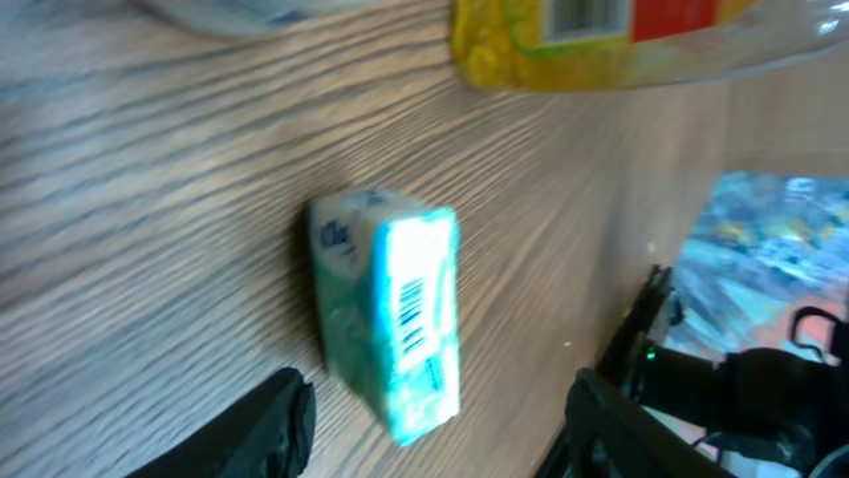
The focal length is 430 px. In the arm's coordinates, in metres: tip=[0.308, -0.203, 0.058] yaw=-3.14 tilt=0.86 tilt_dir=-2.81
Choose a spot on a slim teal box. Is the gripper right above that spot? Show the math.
Slim teal box: pixel (385, 239)
Going straight down, the gripper lands at: (261, 309)
Offset right in the image ≈ 0.013 m
Offset up in the image ≈ 0.029 m
Image right, in the arm's axes = (cos(yaw), sin(yaw)) = (cos(-3.14), sin(-3.14)) = (-1.000, -0.002)
Image up, in the arm's axes = (-sin(yaw), cos(yaw)) = (0.002, -1.000)
Move = offset right × image right + offset up × image up = 0.013 × (-1.000, -0.002) + 0.029 × (0.002, -1.000) = (-0.013, -0.029) m
Target = tip + move = (0.308, -0.203) + (-0.013, -0.029) = (0.295, -0.232) m
Distance to move = √((-0.013)² + (-0.029)²) = 0.032 m
Lined up (within 0.02 m)? 0.032 ≥ 0.02, so no
